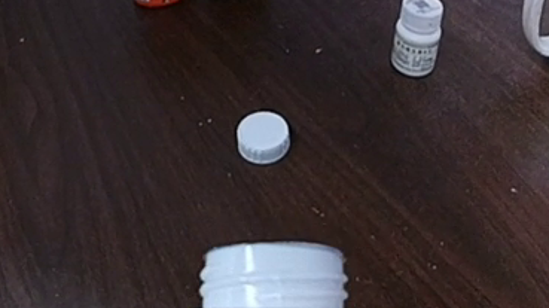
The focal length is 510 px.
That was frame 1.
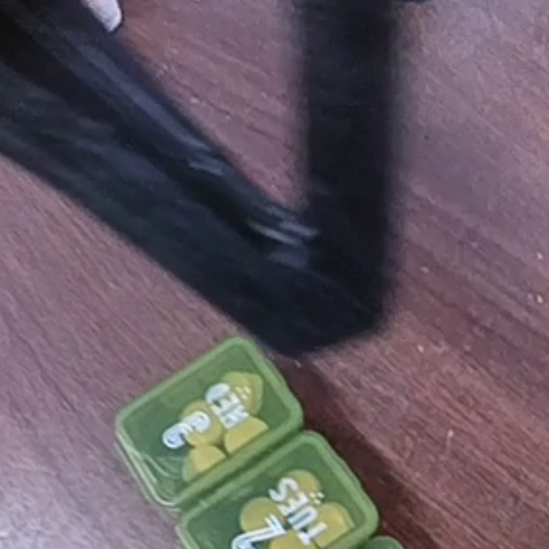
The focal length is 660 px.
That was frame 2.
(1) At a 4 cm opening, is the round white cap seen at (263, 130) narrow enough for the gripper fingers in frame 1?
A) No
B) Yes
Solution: B)
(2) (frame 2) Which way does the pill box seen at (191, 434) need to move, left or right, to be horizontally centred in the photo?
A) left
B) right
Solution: B)
